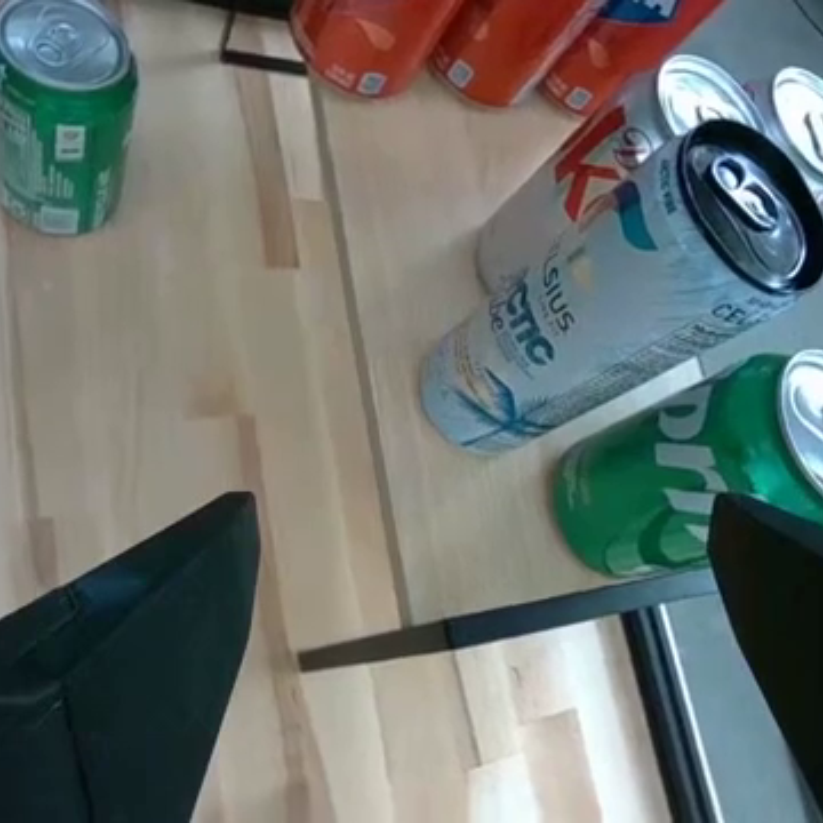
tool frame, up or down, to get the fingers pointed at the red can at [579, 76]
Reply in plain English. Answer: To aim directly at the red can at [579, 76], the end effector must shift, in its own frame, up.
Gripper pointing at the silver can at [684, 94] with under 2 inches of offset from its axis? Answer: no
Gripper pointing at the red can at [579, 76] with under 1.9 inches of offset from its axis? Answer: no
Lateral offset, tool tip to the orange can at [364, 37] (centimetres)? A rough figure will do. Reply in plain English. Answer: The lateral offset of the orange can at [364, 37] from the gripper fingertips is 4 centimetres left.
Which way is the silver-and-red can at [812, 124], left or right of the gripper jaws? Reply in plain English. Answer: To line up with the silver-and-red can at [812, 124], the gripper must shift right.
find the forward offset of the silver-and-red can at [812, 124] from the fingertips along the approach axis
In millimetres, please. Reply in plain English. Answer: Along the tool axis, the silver-and-red can at [812, 124] sits beyond the tool tip by 220 millimetres.
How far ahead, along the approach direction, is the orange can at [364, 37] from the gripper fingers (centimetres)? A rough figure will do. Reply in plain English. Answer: In the gripper's forward direction, the gap from the tips to the orange can at [364, 37] measures 25 centimetres.
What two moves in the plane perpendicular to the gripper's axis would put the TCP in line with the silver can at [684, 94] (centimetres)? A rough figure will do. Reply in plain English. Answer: Aligning the claw with the silver can at [684, 94] in the gripper frame takes 8 centimetres right and 7 centimetres up.
